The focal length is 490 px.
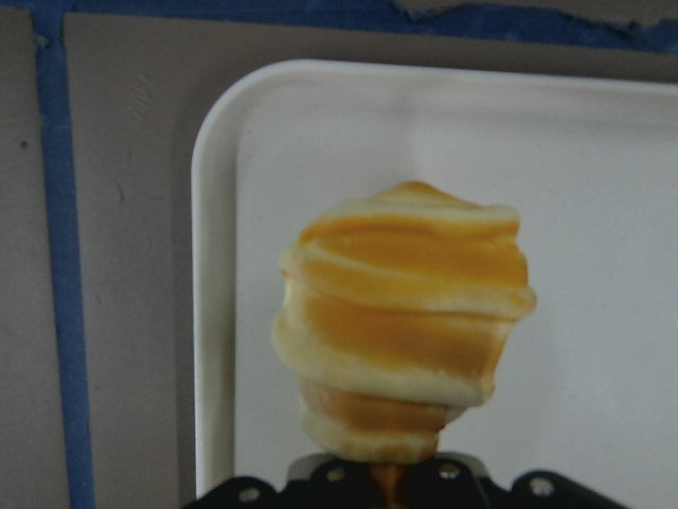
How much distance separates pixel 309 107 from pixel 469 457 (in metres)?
0.109

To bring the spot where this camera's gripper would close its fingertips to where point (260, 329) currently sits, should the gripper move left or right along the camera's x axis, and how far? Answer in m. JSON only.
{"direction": "left", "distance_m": 0.040}

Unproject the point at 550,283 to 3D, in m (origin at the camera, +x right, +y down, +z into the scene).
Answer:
(0.072, 0.010, 0.169)

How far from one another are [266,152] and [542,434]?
0.143 m

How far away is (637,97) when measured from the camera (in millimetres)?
150

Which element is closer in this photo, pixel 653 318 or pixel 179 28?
pixel 179 28

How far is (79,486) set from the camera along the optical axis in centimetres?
19.1

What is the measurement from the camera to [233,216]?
0.531ft

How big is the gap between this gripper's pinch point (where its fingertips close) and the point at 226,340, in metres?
0.060

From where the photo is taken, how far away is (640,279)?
0.168 meters

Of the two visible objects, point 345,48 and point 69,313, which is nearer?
point 345,48

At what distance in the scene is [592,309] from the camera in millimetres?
171

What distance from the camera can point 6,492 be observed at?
0.191 m

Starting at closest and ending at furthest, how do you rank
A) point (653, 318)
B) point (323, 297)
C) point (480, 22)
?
1. point (323, 297)
2. point (480, 22)
3. point (653, 318)

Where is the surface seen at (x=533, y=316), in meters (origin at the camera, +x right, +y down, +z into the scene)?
(0.067, 0.022, 0.172)

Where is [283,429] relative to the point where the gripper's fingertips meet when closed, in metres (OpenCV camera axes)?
(-0.033, 0.007, 0.022)

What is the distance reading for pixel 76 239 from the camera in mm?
166

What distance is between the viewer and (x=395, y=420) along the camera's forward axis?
112mm

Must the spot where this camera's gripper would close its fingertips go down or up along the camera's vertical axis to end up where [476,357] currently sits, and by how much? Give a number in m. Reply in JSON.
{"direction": "up", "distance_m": 0.034}

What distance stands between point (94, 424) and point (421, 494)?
0.442ft

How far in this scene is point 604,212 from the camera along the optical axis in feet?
0.533

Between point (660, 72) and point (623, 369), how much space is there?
10.1cm

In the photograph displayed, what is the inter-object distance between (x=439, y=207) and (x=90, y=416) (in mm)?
152

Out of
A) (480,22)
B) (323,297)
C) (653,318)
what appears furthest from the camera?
(653,318)

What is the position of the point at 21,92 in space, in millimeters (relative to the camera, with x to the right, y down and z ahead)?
(-101, -51, 154)

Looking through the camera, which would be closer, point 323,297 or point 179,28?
point 323,297
